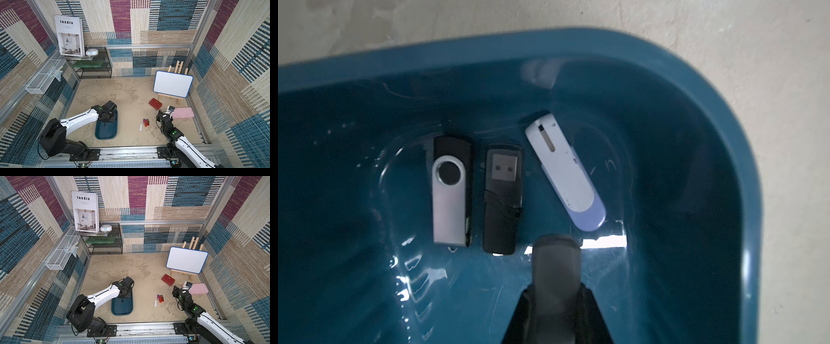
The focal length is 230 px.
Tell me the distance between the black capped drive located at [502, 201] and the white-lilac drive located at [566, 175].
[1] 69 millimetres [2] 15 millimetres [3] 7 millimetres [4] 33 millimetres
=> 4
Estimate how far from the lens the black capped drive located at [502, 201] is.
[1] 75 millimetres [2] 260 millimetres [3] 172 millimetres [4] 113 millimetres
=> 4
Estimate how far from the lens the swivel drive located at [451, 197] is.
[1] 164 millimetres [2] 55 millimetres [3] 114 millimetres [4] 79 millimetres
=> 3
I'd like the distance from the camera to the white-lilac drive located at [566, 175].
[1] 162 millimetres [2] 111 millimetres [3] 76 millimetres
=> 2
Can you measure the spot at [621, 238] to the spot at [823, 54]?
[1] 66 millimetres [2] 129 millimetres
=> 2
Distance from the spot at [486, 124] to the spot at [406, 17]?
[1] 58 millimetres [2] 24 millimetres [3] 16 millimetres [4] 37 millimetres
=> 1
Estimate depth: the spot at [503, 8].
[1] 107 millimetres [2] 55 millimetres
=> 1
